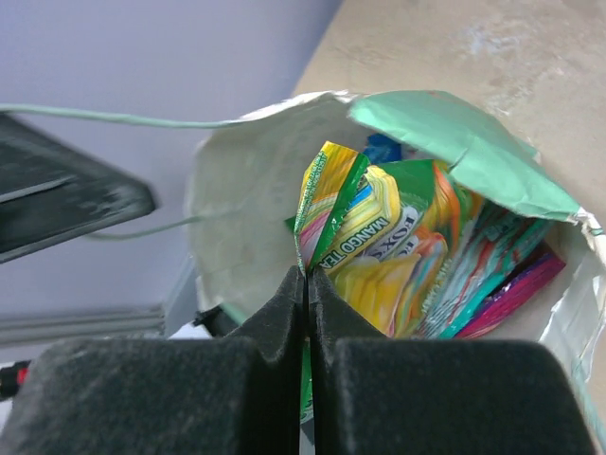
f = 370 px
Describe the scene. A dark gripper reaches into an open, pale bag that holds colourful, shiny packets. A yellow and green wrapper is at the tips of the gripper. A beige surface lies behind the bag, with a blurry grey area to the left.
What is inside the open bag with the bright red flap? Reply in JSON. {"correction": "the flap is pale green, not bright red", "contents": "colourful wrapped packets"}
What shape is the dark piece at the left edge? It is long and tapers towards a blunt end.
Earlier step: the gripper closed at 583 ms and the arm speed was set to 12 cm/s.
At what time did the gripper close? The gripper closed at 583 ms.
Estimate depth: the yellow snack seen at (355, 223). 5.6 inches.
